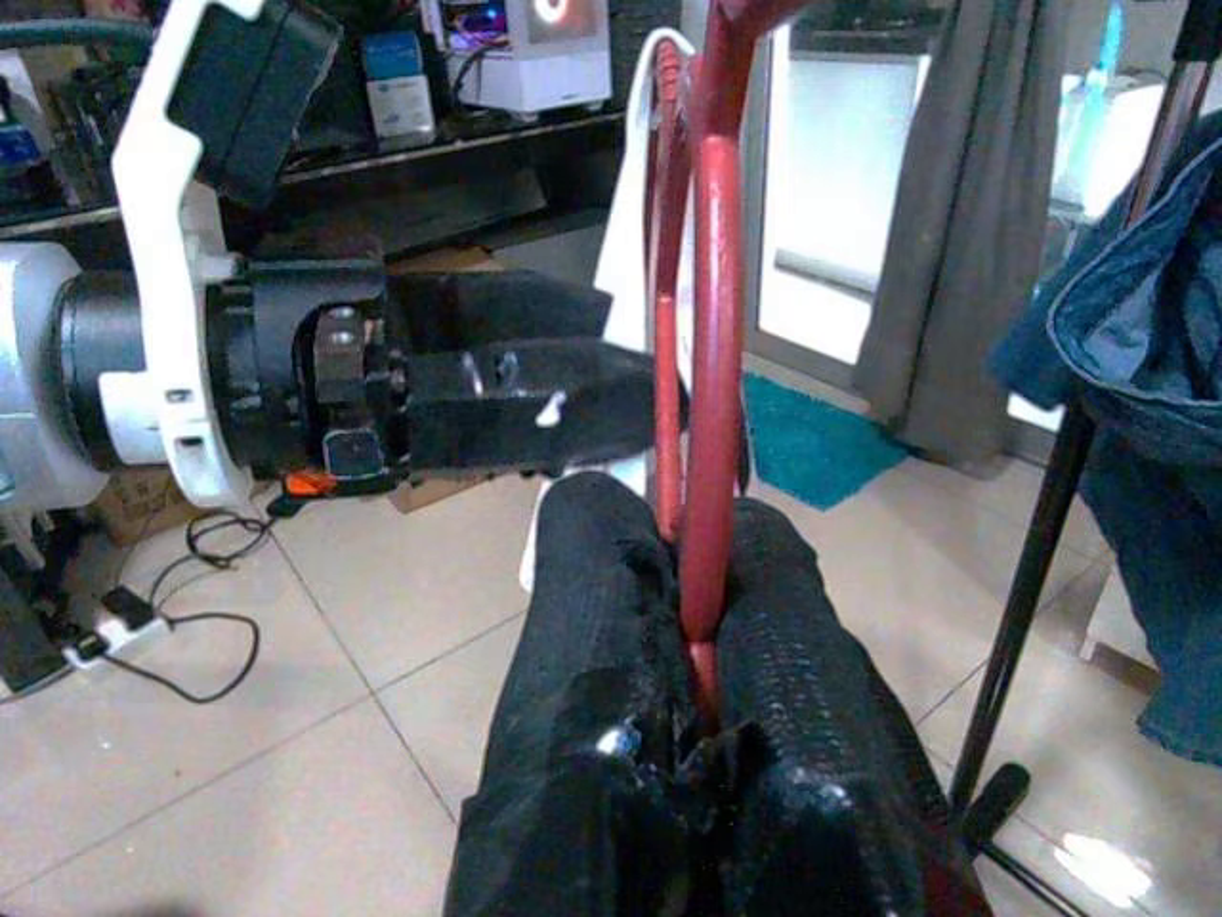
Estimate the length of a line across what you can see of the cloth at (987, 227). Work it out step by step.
Physical span ≈ 21.8 cm
Edges: (896, 209), (1042, 239)
Apparent span = √((1042 - 896)² + (239 - 209)²) = 149 px
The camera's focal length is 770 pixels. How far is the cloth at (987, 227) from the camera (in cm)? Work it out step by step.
Depth = focal length × physical span / apparent span = 770 × 21.8 / 149 = 112.7 cm
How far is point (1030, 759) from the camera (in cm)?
98.7
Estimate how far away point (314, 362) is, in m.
0.171
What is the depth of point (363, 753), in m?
1.025
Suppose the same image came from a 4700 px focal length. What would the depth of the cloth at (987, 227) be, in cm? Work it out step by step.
Depth = focal length × physical span / apparent span = 4700 × 21.8 / 149 = 687.7 cm
